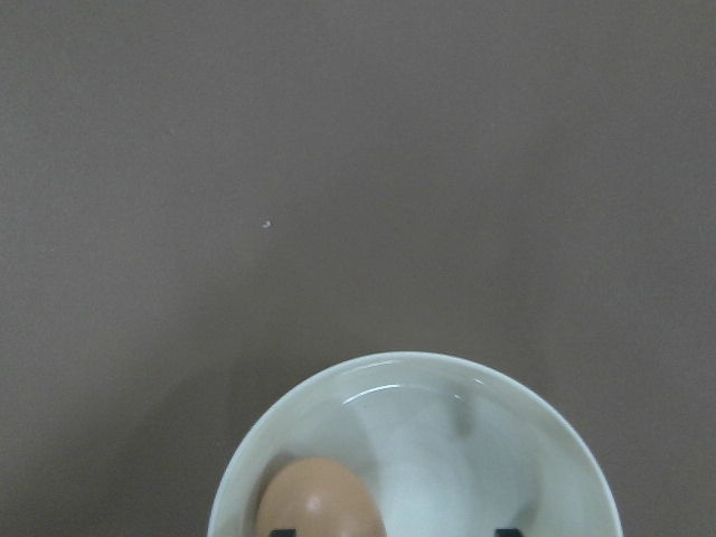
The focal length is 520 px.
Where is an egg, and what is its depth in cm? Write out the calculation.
Position in the image: (317, 498)
Endpoints: (262, 496), (371, 496)
Span in the image = 371 − 262 = 109 px
Real span ≈ 3.5 cm
Distance from the camera = focal length × real span / span in the image = 520 × 3.5 / 109 = 16.7 cm
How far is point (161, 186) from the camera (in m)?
0.198
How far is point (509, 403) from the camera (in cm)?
17.8
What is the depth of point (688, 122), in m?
0.192
